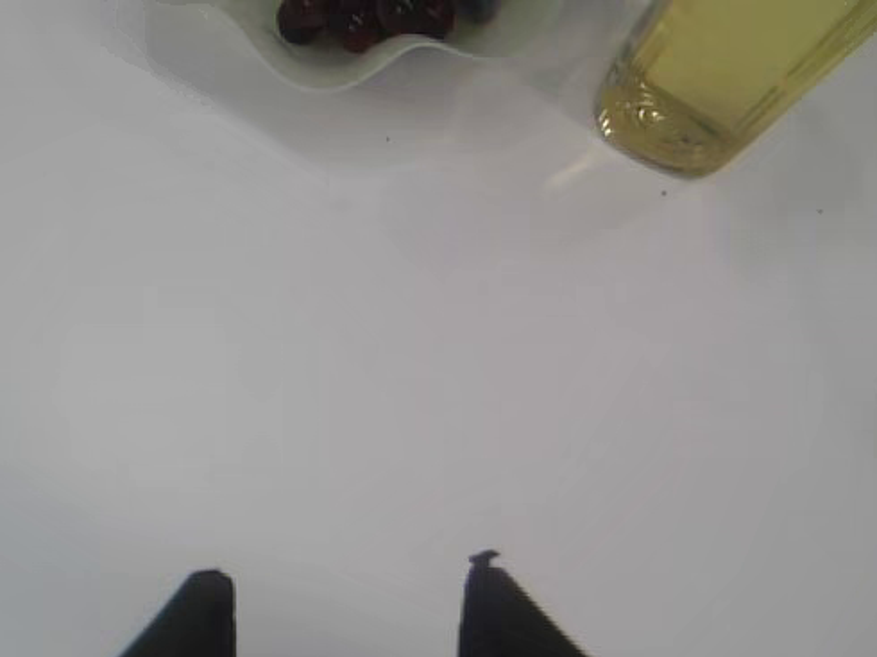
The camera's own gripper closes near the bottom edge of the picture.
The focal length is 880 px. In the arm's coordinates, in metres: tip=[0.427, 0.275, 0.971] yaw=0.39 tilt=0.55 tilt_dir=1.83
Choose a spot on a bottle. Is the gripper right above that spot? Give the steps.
Bottle: at (709, 70)
Where the gripper would land: (293, 587)
Gap right in the picture ≈ 0.142 m
Gap up in the picture ≈ 0.182 m
Picture right, in the arm's axes = (cos(yaw), sin(yaw)) = (cos(0.39), sin(0.39)) = (0.925, 0.380)
Picture up, in the arm's axes = (-sin(yaw), cos(yaw)) = (-0.380, 0.925)
Move = gap right · picture right + gap up · picture up = 0.142 · (0.925, 0.380) + 0.182 · (-0.380, 0.925) = (0.062, 0.222) m
Target = tip + move = (0.427, 0.275) + (0.062, 0.222) = (0.489, 0.497) m
Distance to move = √(0.062² + 0.222²) = 0.230 m
Lined up (within 0.02 m)? 0.230 ≥ 0.02, so no
